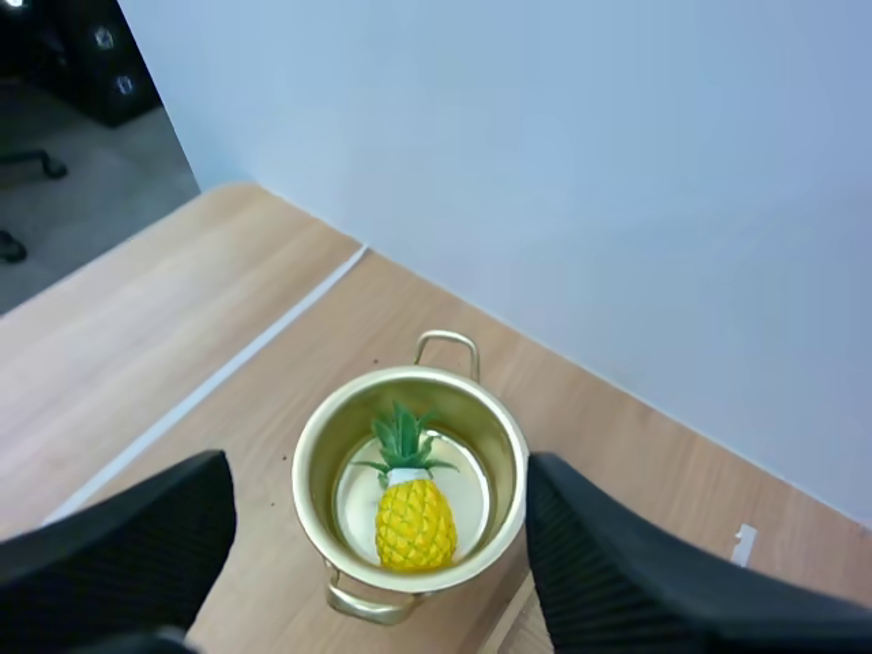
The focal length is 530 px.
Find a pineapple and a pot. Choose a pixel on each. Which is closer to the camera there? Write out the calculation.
Pineapple: at (416, 532), depth ~ 34.7 cm
Pot: at (480, 439), depth ~ 41.1 cm
Depths: 34.7 < 41.1
Closer: pineapple
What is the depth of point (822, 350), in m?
0.356
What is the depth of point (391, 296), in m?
0.571
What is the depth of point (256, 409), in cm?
48.0
